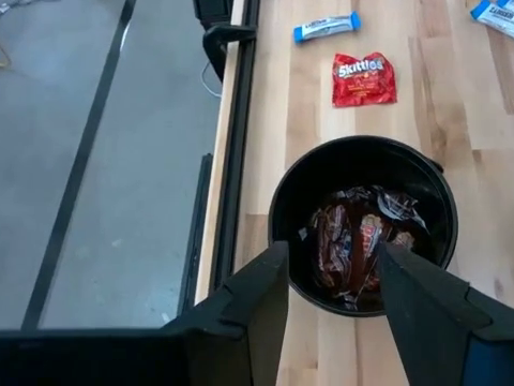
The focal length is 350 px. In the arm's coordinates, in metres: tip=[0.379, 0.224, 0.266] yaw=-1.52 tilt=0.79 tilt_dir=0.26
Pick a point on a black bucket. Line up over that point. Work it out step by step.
Black bucket: at (361, 160)
Spot straight below the gripper: (364, 308)
Error right in the image ≈ 0.005 m
Error up in the image ≈ 0.132 m
Image right, in the arm's axes = (cos(yaw), sin(yaw)) = (cos(-1.52), sin(-1.52)) = (0.051, -0.999)
Image up, in the arm's axes = (-sin(yaw), cos(yaw)) = (0.999, 0.051)
Move = error right × image right + error up × image up = 0.005 × (0.051, -0.999) + 0.132 × (0.999, 0.051) = (0.132, 0.002) m
Goal = tip + move = (0.379, 0.224) + (0.132, 0.002) = (0.511, 0.226) m
Length of the move = √(0.132² + 0.002²) = 0.132 m
Lined up already (within 0.02 m)? 0.132 ≥ 0.02, so no
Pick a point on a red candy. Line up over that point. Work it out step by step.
Red candy: at (363, 76)
Spot straight below the gripper: (364, 308)
Error right in the image ≈ 0.015 m
Error up in the image ≈ 0.291 m
Image right, in the arm's axes = (cos(yaw), sin(yaw)) = (cos(-1.52), sin(-1.52)) = (0.051, -0.999)
Image up, in the arm's axes = (-sin(yaw), cos(yaw)) = (0.999, 0.051)
Move = error right × image right + error up × image up = 0.015 × (0.051, -0.999) + 0.291 × (0.999, 0.051) = (0.291, 0.000) m
Goal = tip + move = (0.379, 0.224) + (0.291, 0.000) = (0.670, 0.224) m
Length of the move = √(0.291² + 0.000²) = 0.291 m
Lined up already (within 0.02 m)? 0.291 ≥ 0.02, so no
